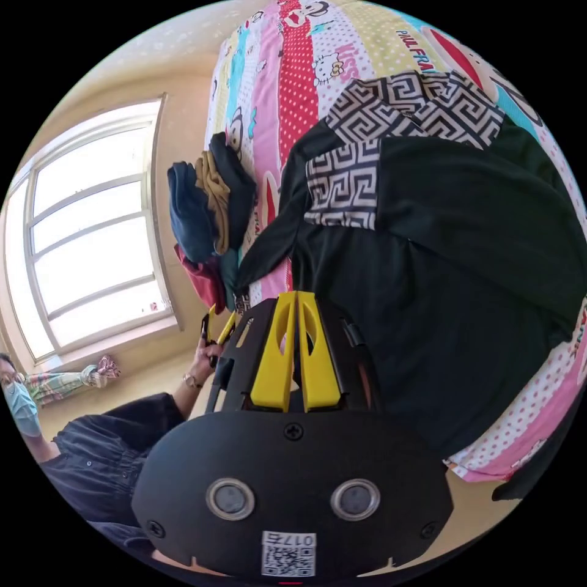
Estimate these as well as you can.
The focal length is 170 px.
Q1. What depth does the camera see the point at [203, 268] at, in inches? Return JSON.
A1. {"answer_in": 18.5}

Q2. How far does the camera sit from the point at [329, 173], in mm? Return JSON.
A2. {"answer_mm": 170}

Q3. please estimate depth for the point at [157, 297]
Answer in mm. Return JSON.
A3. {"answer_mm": 1040}

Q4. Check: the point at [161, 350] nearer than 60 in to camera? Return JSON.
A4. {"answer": true}

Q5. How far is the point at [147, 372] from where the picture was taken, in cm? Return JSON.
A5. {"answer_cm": 95.2}

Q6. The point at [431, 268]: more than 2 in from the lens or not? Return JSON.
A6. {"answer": true}

